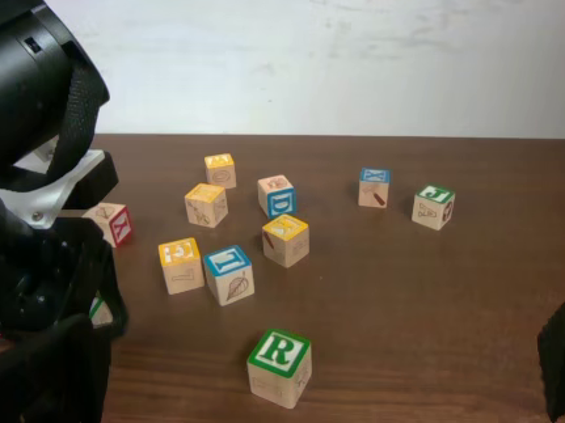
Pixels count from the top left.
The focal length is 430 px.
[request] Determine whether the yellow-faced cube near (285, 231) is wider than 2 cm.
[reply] Yep.
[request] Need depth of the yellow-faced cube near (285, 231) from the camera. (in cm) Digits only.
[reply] 36.9
